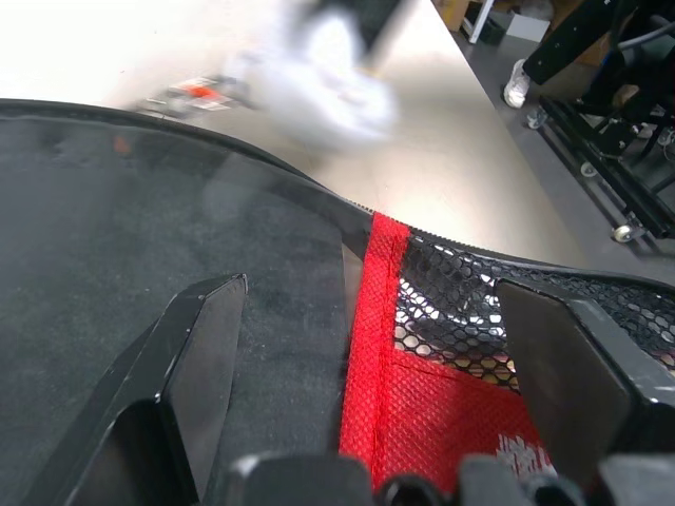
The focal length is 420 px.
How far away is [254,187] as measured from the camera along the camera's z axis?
15.4 centimetres

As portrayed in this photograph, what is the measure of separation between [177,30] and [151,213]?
0.172 metres

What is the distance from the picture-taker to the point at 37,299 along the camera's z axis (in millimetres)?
108

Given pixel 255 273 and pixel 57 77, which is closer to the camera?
pixel 255 273

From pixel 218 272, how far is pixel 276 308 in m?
0.022

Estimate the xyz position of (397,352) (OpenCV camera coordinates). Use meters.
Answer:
(0.017, 0.028, 0.114)

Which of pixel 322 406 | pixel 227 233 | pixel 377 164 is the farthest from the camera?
pixel 377 164

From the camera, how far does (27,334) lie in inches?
3.97

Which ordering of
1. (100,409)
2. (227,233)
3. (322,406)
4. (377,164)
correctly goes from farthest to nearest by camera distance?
1. (377,164)
2. (227,233)
3. (322,406)
4. (100,409)

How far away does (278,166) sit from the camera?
0.162 m

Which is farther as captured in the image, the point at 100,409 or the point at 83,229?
the point at 83,229

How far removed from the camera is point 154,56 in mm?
227

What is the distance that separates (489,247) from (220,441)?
125 mm

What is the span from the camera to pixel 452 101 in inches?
10.02

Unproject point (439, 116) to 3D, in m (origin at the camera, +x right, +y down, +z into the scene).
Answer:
(0.060, -0.077, 0.238)

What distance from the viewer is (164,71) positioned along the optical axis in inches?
8.59

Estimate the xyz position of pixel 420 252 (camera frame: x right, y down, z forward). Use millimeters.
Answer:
(28, 1, 137)

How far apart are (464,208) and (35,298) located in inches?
6.31

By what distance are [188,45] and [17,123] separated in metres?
0.117

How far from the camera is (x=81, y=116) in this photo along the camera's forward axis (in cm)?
16.1

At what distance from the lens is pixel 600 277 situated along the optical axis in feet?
0.442

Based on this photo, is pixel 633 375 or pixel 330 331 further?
pixel 330 331

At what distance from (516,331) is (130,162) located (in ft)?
0.460
